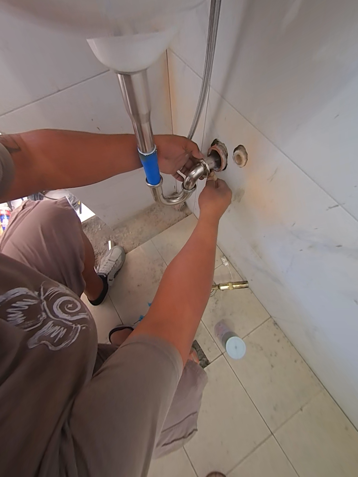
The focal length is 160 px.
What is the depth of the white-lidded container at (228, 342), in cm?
60.1
